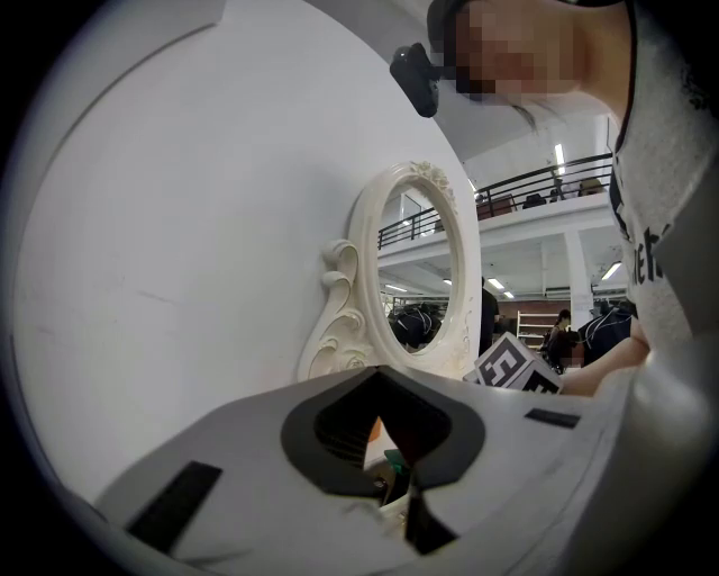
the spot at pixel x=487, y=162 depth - 2750 mm
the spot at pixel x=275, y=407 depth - 60 mm
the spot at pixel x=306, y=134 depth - 289 mm
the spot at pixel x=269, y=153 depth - 246 mm
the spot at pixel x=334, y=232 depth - 328 mm
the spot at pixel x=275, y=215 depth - 261 mm
